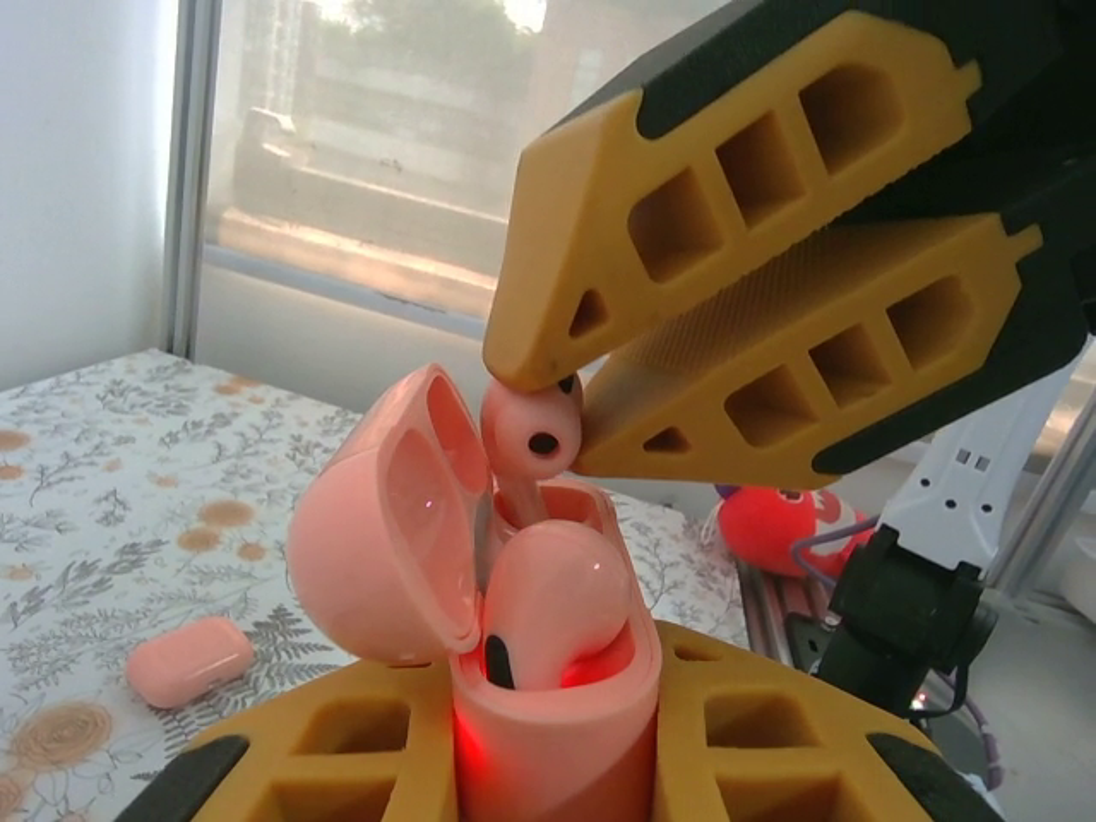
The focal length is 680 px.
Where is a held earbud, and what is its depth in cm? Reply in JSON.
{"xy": [533, 430], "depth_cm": 9.0}
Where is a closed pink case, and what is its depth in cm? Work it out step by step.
Location: (190, 661)
Edges: (175, 629), (204, 694)
Size in the image = sqrt((204 - 175)^2 + (694 - 629)^2) = 71 px
True size ≈ 4.1 cm
Distance = focal length * true size / size in the image = 680 * 4.1 / 71 = 39.3 cm
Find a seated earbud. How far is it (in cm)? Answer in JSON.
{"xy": [552, 591], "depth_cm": 6.5}
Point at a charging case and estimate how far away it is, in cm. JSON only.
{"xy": [369, 548], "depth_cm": 5.7}
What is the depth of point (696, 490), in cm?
84.8
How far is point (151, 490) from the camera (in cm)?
53.3
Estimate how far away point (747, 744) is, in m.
0.069
